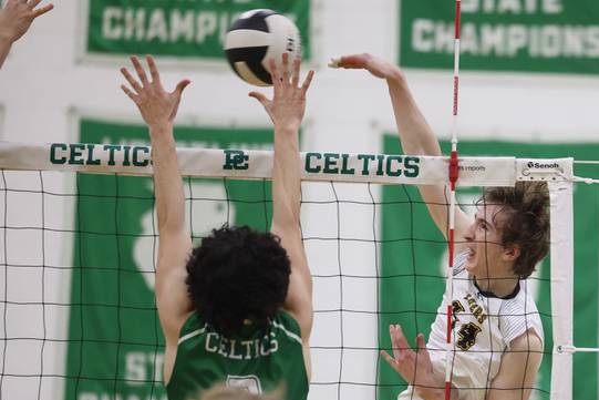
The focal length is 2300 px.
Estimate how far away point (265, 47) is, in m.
8.922
